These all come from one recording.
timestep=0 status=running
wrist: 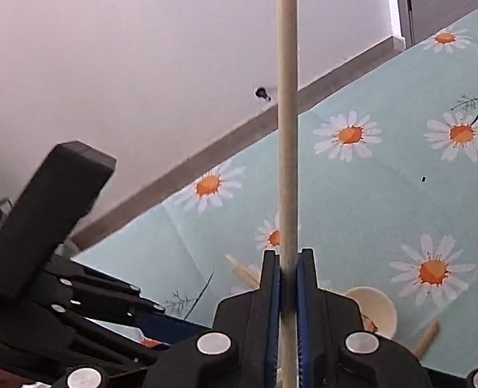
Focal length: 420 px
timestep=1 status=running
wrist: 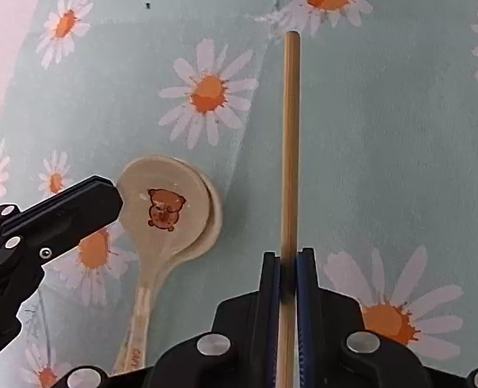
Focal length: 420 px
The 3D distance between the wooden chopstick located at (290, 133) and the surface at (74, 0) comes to 0.2 m.
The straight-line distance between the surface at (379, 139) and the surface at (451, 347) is 0.1 m.
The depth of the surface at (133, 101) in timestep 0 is 1.5 m.
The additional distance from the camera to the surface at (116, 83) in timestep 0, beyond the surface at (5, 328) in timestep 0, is 1.2 m.
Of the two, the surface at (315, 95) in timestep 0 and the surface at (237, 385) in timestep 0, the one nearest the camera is the surface at (237, 385) in timestep 0.
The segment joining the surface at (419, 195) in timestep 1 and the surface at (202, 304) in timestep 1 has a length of 0.1 m.
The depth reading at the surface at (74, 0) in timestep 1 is 0.3 m.
